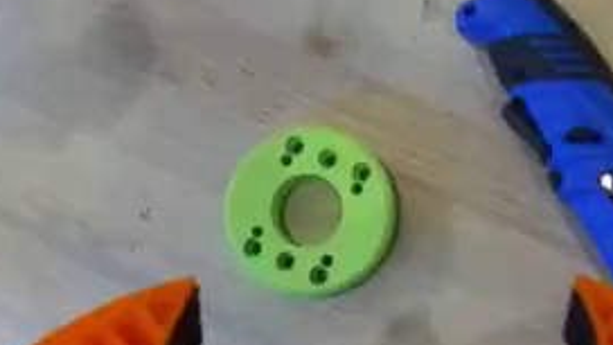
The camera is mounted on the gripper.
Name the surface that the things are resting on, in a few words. A pale, worn wooden surface
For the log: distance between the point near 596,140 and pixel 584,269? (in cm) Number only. 7.2
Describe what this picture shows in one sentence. A bright green ring-shaped part with small holes lies on a pale wooden surface, with a blue and black handheld tool at the upper right and orange gripper fingertips at the bottom corners.
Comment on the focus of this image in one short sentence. The image is somewhat soft and blurry.
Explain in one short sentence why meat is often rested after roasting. Resting lets the juices settle so that less is lost when the meat is cut.
